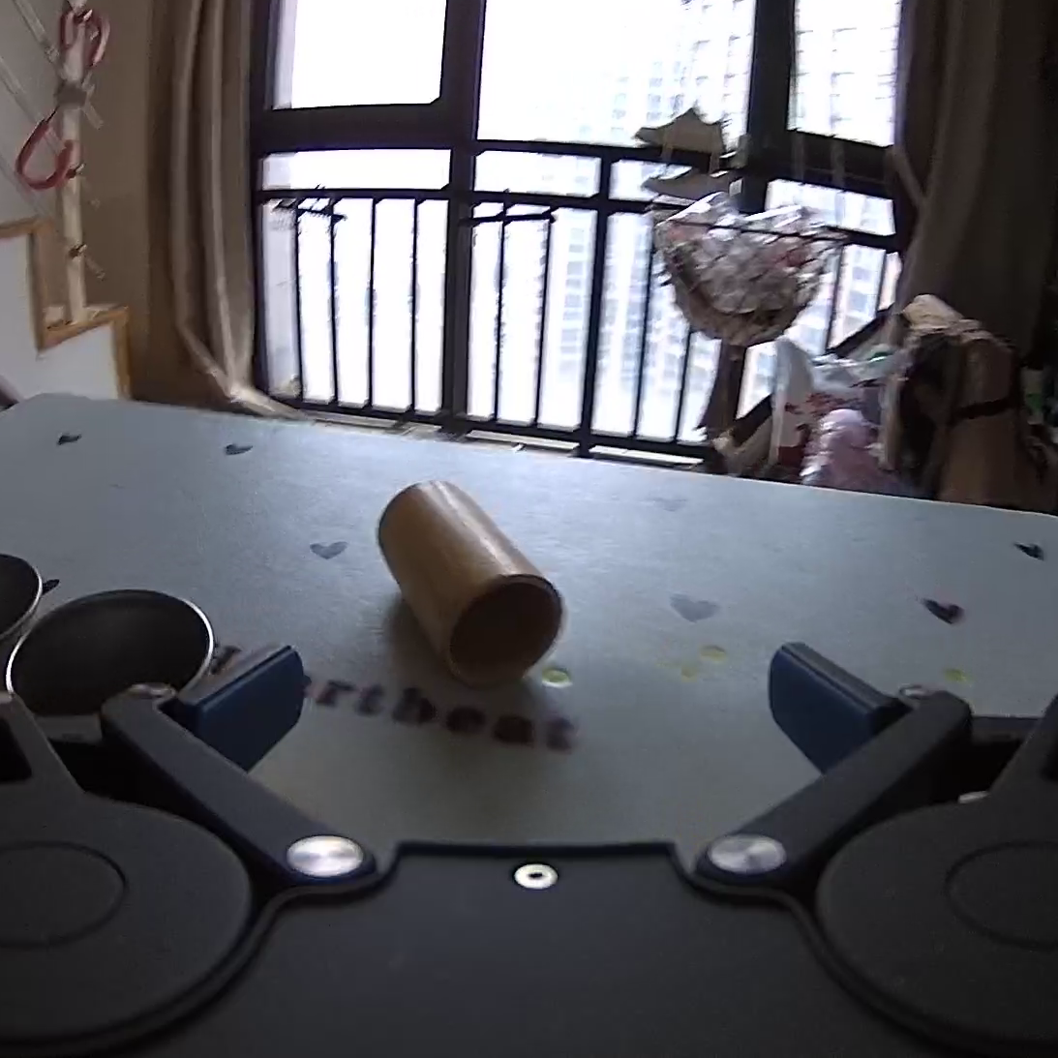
### Measure the width of the tan wooden cup from the image.
6.4 centimetres

### quick check: the grey table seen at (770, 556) or the steel cups closer to cam?
the steel cups

### At what distance from the camera does the tan wooden cup appear?
33.9 centimetres

